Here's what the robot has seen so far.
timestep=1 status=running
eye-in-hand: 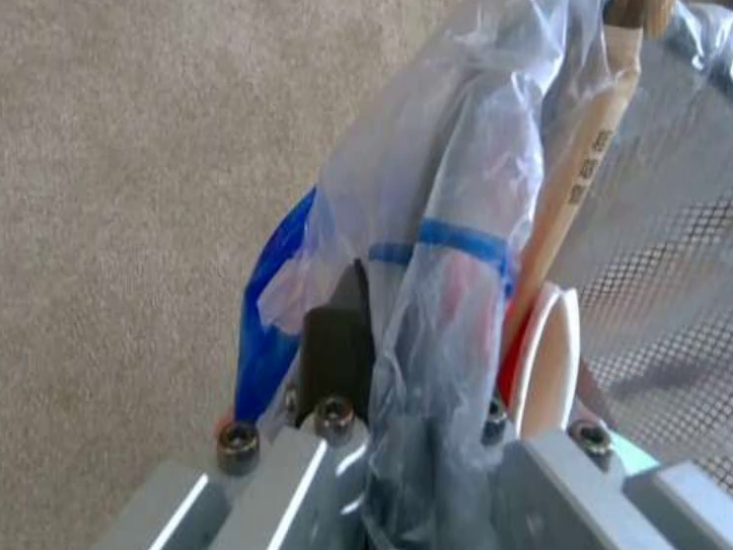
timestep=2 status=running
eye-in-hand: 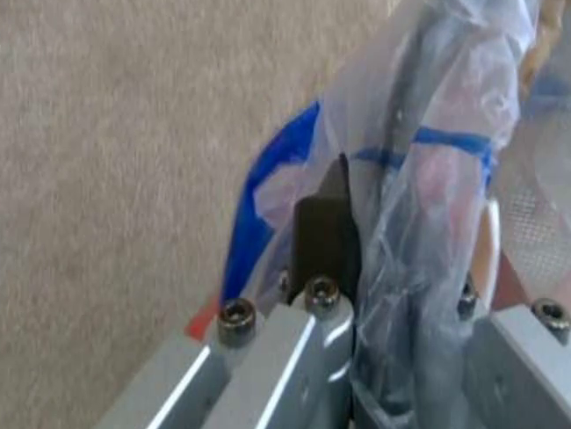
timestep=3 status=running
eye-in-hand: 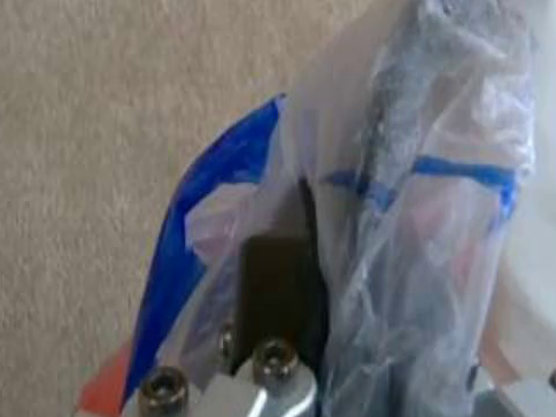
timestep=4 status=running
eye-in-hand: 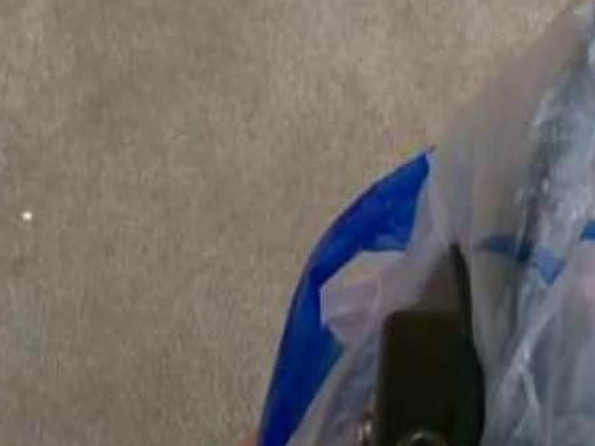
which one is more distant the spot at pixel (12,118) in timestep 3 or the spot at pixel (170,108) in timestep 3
the spot at pixel (170,108) in timestep 3
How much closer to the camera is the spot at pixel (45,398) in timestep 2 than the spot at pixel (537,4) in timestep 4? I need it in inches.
14.1 inches
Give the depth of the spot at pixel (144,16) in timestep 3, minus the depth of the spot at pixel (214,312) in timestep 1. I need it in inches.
2.7 inches
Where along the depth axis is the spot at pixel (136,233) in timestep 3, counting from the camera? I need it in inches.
~18.1 inches
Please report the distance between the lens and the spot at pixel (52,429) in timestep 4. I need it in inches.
~17.0 inches
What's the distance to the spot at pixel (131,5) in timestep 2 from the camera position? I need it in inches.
~17.9 inches
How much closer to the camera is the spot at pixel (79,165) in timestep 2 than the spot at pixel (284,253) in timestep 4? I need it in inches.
4.5 inches
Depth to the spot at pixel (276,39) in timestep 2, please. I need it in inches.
~20.9 inches
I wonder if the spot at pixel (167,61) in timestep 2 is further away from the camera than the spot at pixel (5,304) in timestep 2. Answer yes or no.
yes
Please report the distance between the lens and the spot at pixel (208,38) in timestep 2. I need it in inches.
~19.2 inches
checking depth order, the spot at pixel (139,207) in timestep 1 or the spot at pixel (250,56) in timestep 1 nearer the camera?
the spot at pixel (139,207) in timestep 1
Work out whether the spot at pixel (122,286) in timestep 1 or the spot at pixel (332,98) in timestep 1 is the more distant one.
the spot at pixel (332,98) in timestep 1
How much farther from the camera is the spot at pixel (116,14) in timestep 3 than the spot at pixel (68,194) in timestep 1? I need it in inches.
4.1 inches
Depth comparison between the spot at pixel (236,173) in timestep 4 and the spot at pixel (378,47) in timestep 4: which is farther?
the spot at pixel (378,47) in timestep 4
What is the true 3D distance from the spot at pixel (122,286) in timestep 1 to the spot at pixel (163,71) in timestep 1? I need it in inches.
~6.7 inches
